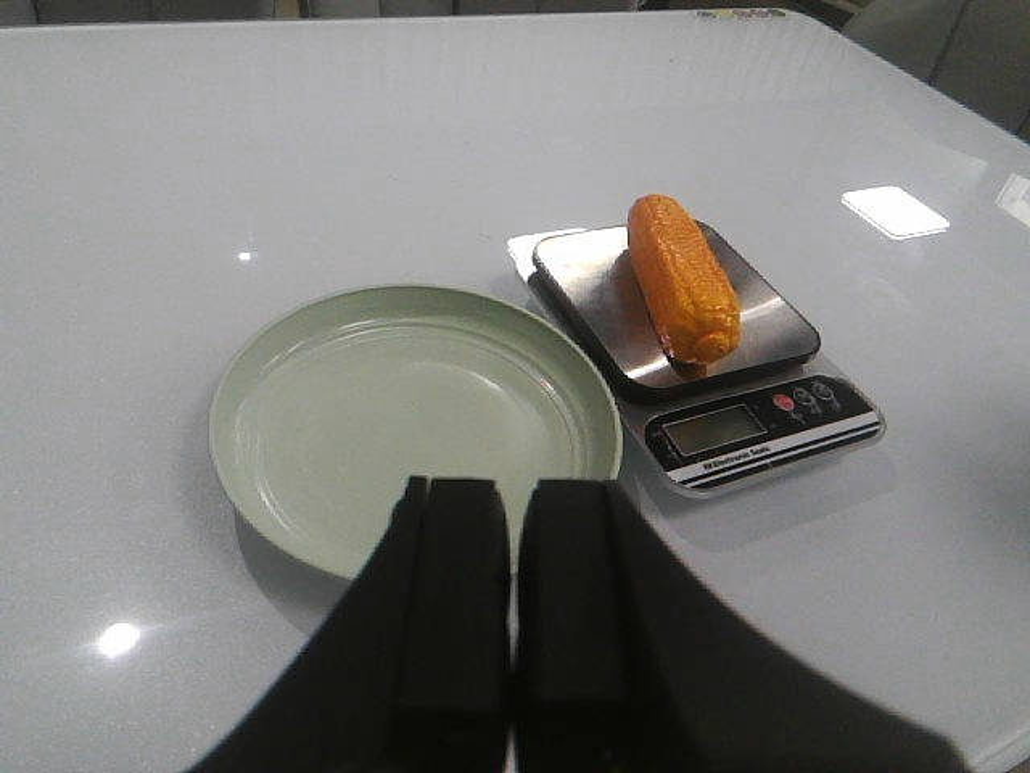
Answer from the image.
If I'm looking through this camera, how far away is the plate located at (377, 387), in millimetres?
I'd say 426 millimetres.
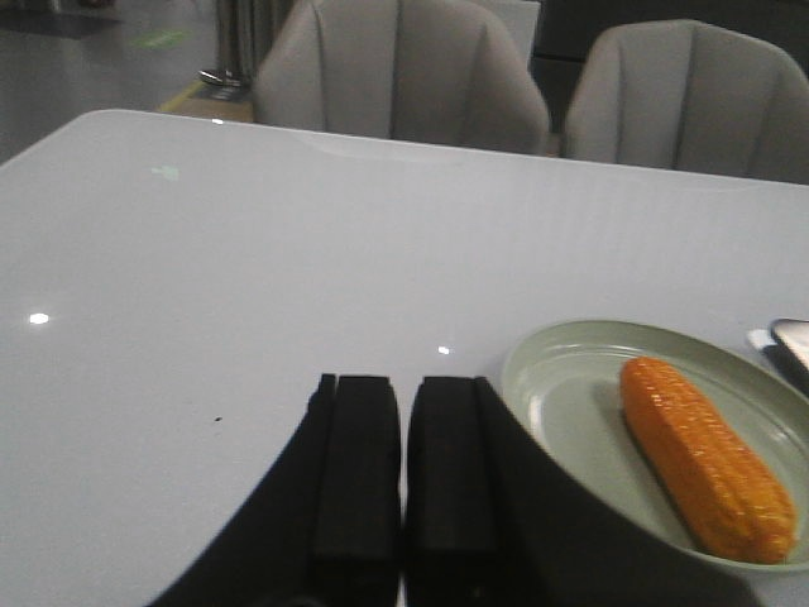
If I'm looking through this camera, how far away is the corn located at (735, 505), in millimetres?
I'd say 286 millimetres.
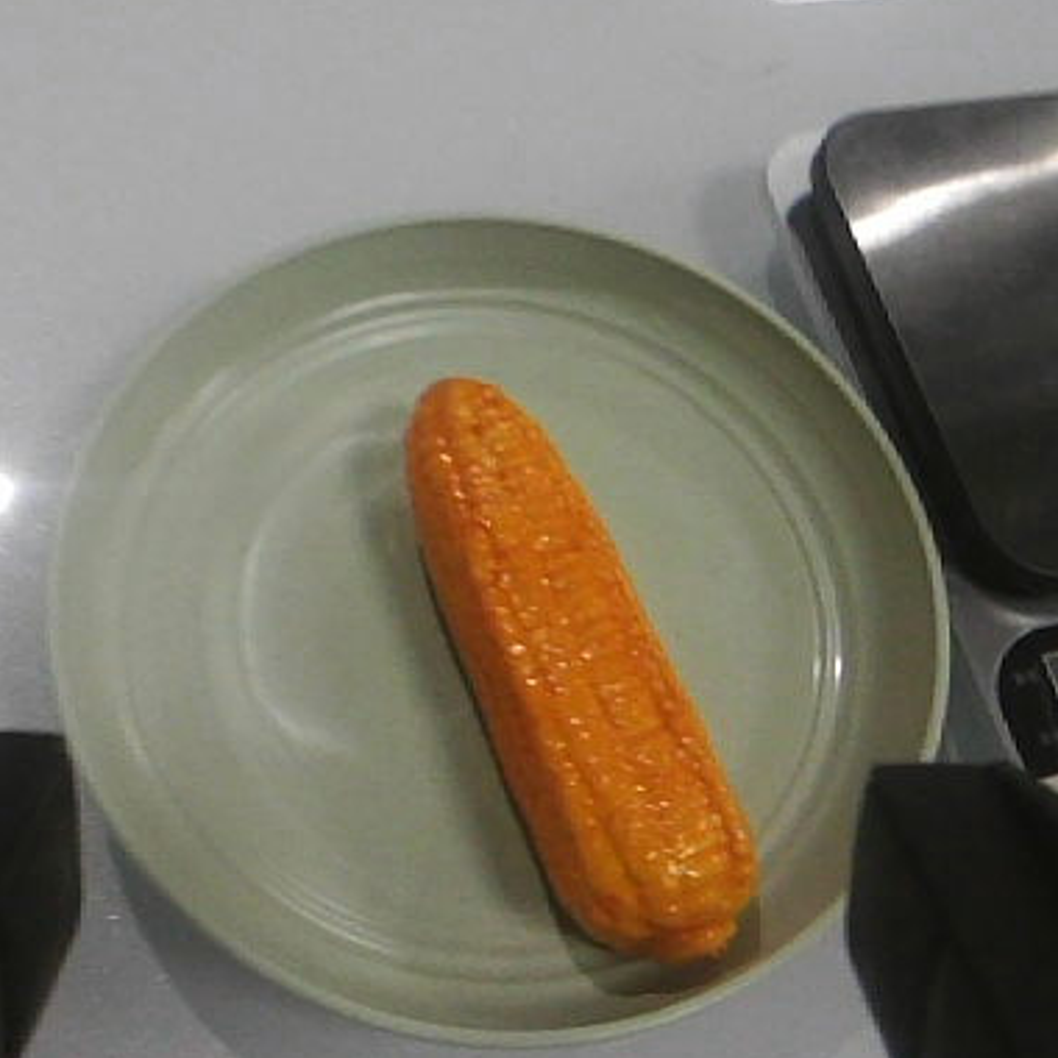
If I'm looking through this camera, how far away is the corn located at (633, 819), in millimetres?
I'd say 259 millimetres.
